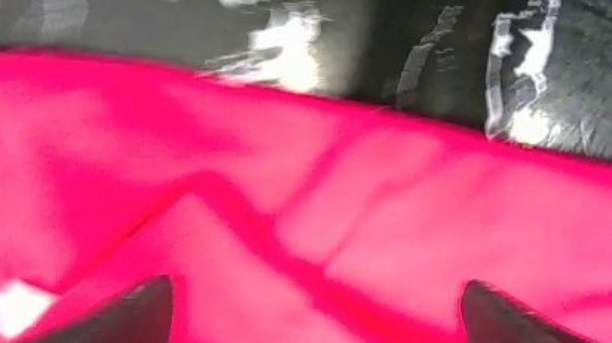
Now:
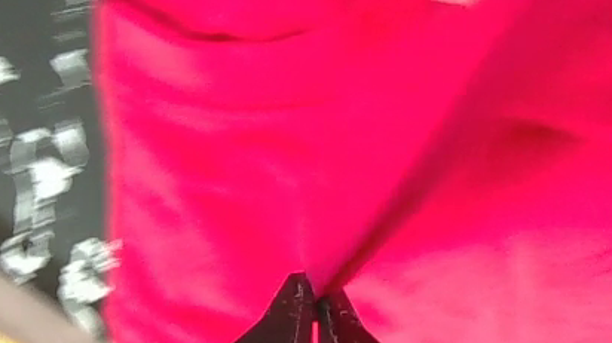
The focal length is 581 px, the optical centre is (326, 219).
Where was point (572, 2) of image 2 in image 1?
[147, 205]
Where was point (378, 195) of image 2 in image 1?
hidden
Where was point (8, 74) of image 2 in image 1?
out of view
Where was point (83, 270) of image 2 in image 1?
out of view
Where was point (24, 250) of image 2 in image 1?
out of view
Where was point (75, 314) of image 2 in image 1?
out of view
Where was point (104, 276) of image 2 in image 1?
out of view
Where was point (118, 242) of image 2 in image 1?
out of view
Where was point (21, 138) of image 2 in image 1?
out of view
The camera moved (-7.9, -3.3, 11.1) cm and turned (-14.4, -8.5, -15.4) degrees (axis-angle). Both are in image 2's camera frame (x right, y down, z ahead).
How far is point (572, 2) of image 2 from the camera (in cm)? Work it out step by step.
Match in image 1: (147, 205)
Lens distortion: small
Without the rotation = (147, 205) rotated by (14.4, 8.5, 15.4) degrees = (261, 22)
Shift in x = 261 - 572 = -311 px
Pixels from centre = 261 - 326 = -65 px
Depth = (focal length * move right - pixels from centre * move ahead) / shift = (581 * (-7.9) - (-65) * 11.1) / (-311) = (-4589.9 - (-721.5)) / (-311) = -3868.4 / (-311) = 12.4 cm
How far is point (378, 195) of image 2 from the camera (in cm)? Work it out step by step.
Match in image 1: hidden, so can't triangulate
Estimated depth ≈ 16.6 cm
